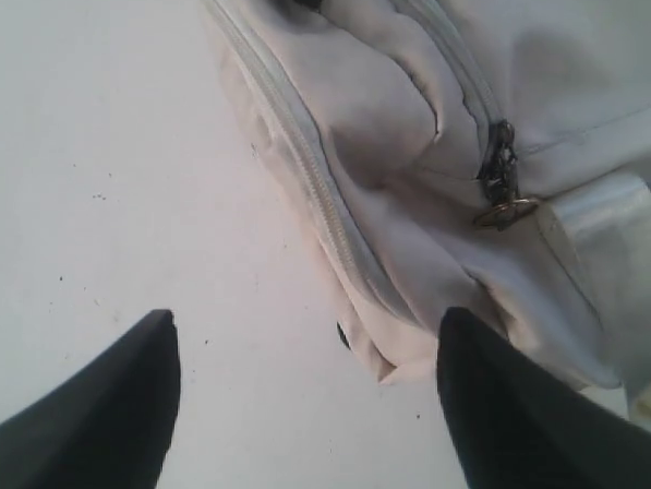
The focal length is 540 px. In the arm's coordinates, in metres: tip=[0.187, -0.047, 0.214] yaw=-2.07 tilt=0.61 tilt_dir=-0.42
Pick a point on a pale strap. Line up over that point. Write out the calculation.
Pale strap: at (597, 227)
Going straight down, the gripper lands at: (320, 341)
Offset right in the image ≈ 0.106 m
Offset up in the image ≈ 0.043 m
Image right, in the arm's axes = (cos(yaw), sin(yaw)) = (cos(-2.07), sin(-2.07)) = (-0.479, -0.878)
Image up, in the arm's axes = (-sin(yaw), cos(yaw)) = (0.878, -0.479)
Move = offset right × image right + offset up × image up = 0.106 × (-0.479, -0.878) + 0.043 × (0.878, -0.479) = (-0.013, -0.114) m
Goal = tip + move = (0.187, -0.047) + (-0.013, -0.114) = (0.174, -0.161) m
Length of the move = √((-0.013)² + (-0.114)²) = 0.115 m
Lined up before moving (within 0.02 m)? 0.115 ≥ 0.02, so no
